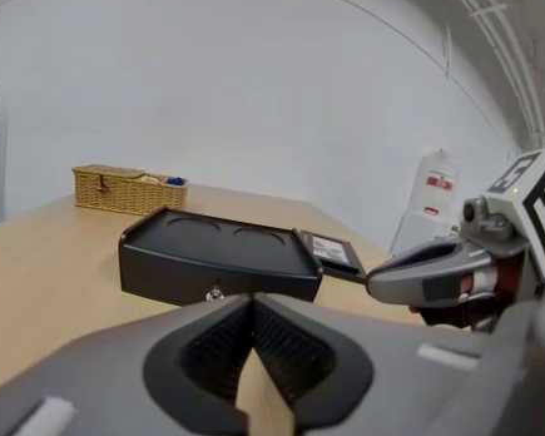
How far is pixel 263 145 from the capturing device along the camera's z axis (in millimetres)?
939

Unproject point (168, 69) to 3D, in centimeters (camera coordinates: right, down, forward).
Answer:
(-49.7, -74.3, 68.5)

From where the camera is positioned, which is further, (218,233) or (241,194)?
(241,194)

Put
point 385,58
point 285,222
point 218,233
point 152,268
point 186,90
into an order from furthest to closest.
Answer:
point 385,58
point 186,90
point 285,222
point 218,233
point 152,268

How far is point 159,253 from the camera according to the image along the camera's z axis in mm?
182

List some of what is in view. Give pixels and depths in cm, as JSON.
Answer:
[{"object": "small metal knob", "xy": [213, 293], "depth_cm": 20.0}]

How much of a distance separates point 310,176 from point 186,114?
744mm

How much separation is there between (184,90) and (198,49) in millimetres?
237

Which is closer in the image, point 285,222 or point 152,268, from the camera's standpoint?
point 152,268

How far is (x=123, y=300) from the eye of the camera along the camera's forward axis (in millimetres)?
176

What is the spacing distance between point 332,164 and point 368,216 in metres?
0.477

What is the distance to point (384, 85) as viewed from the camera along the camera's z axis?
1000mm

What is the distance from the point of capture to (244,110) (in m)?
0.856

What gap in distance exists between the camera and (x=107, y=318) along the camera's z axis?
144 mm

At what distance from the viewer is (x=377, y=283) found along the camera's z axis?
15.3cm

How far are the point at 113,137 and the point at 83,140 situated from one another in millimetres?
203

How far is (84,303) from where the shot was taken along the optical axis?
0.473 ft

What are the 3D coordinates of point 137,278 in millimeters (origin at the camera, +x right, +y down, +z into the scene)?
(-158, 76, 185)
